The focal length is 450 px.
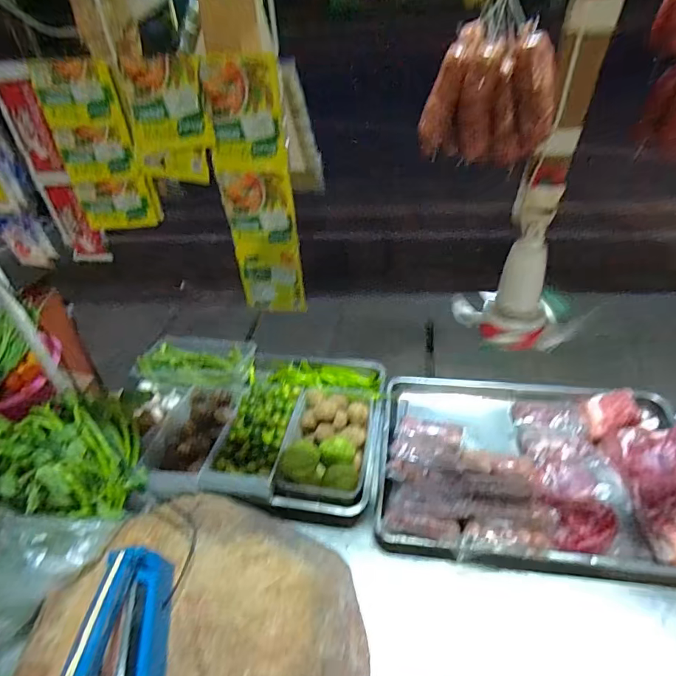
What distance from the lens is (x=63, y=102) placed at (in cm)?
50.0

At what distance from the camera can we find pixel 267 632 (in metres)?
0.616

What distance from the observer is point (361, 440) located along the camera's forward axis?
0.886 meters

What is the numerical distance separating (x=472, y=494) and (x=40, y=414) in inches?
28.40

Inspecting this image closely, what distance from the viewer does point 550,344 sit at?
59.2 centimetres

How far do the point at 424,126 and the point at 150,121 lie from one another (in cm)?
29.9

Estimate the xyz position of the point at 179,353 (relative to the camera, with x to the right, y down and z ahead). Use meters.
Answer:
(-0.377, 0.036, 1.073)

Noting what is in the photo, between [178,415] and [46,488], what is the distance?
28.9 cm

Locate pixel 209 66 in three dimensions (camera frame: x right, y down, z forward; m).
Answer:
(-0.134, -0.284, 0.472)

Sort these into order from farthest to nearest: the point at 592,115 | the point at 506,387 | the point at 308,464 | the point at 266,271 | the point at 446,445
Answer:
the point at 592,115 > the point at 506,387 > the point at 446,445 > the point at 308,464 > the point at 266,271

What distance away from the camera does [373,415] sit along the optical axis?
93.0 centimetres

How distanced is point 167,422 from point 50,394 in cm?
21.2

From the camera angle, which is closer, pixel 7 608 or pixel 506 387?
pixel 7 608

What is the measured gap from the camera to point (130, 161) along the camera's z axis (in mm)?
544

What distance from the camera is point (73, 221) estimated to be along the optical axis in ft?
1.952

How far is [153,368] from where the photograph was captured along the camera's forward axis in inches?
41.10

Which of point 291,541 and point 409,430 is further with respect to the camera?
point 409,430

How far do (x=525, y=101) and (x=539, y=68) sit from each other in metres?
0.025

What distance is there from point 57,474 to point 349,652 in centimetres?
49.0

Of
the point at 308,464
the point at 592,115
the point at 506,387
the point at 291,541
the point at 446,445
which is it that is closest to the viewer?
the point at 291,541

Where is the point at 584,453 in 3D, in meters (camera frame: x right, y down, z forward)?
(0.469, 0.220, 0.858)

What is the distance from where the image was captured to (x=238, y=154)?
1.699ft

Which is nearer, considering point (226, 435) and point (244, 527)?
point (244, 527)
